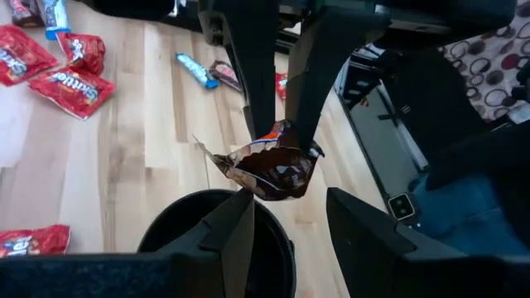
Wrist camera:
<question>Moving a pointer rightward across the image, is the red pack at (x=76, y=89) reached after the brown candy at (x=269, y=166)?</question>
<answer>no</answer>
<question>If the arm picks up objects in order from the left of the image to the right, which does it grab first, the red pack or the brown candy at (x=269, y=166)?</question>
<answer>the red pack</answer>
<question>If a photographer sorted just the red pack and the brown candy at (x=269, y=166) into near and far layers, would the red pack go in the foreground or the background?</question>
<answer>the background</answer>
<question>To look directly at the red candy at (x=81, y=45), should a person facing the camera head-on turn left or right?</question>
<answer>right</answer>
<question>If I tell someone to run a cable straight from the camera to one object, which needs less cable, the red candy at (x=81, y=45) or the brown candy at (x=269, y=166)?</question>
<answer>the brown candy</answer>
